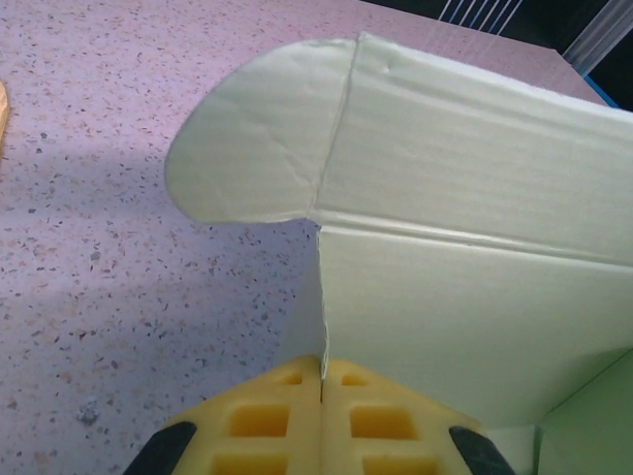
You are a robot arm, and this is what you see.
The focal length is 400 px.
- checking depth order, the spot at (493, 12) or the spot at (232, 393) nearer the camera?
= spot at (232, 393)
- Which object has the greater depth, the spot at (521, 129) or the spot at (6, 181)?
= spot at (6, 181)
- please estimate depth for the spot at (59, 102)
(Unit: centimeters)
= 23.7
